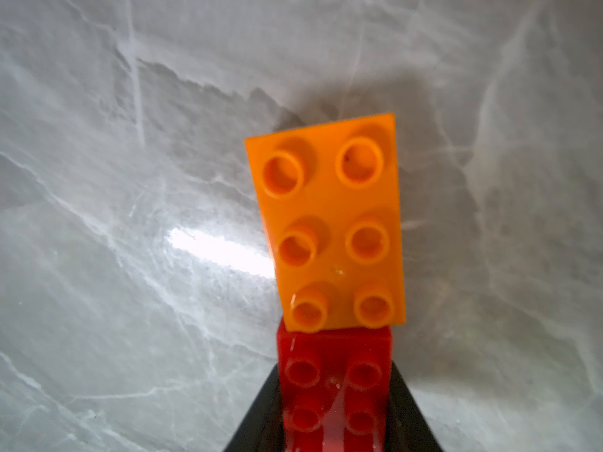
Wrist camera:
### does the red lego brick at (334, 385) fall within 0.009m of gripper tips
no

